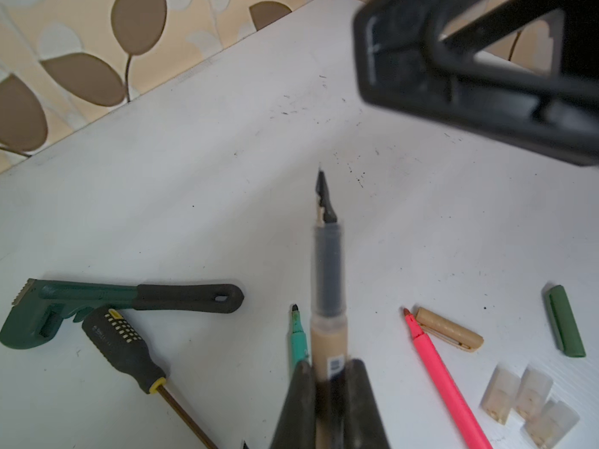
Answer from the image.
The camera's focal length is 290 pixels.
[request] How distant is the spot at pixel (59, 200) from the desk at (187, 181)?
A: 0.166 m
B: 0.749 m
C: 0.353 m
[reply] A
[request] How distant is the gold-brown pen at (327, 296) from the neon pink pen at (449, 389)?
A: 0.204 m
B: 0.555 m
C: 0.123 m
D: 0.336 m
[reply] A
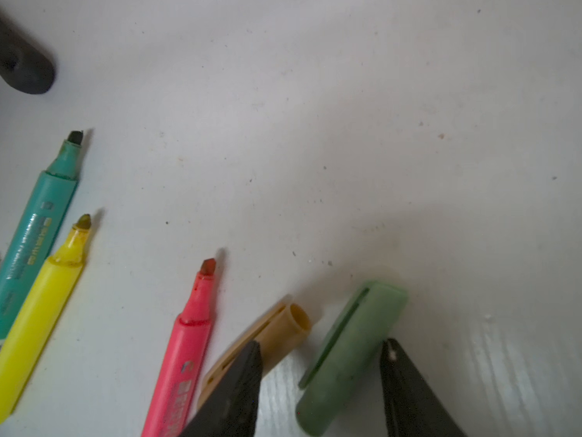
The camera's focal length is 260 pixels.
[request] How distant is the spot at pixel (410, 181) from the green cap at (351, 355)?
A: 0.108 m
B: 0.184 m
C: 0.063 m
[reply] C
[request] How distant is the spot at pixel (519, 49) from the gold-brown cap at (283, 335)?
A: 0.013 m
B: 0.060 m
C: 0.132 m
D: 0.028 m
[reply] C
